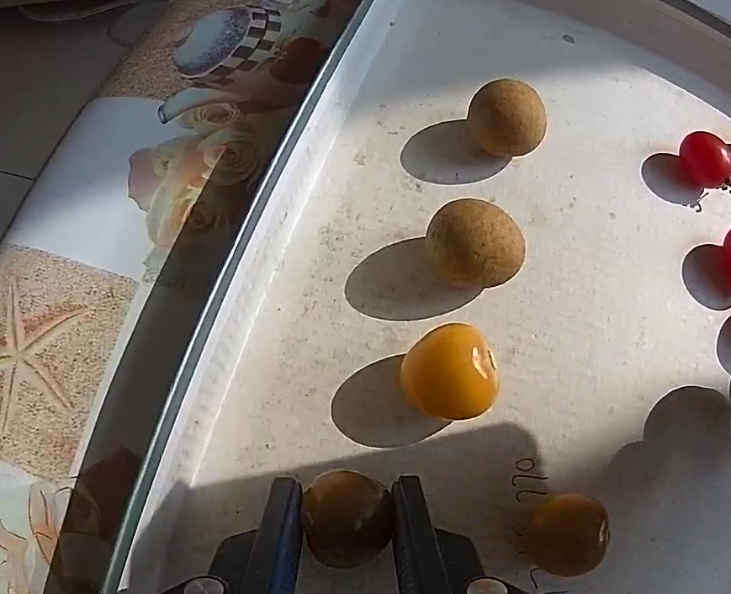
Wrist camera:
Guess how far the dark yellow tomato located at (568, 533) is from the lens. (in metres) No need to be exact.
About 0.11 metres

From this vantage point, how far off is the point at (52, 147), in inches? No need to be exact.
About 35 inches

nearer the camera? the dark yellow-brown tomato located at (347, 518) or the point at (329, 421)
The dark yellow-brown tomato located at (347, 518)

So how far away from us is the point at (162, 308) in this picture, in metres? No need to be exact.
About 0.14 metres

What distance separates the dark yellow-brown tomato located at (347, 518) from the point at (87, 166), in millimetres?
About 145 millimetres

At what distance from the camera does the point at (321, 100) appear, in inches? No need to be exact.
About 6 inches

